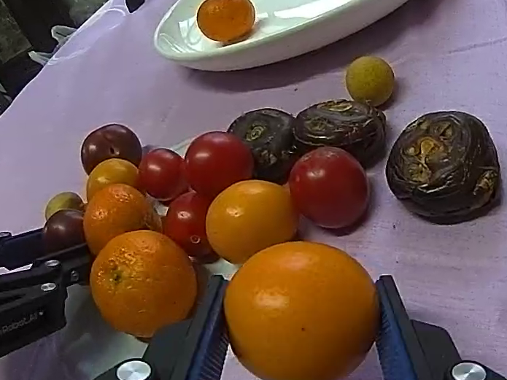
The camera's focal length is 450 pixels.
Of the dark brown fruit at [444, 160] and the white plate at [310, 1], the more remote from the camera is the white plate.
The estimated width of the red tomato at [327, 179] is 3 cm.
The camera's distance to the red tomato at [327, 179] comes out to 17 cm.
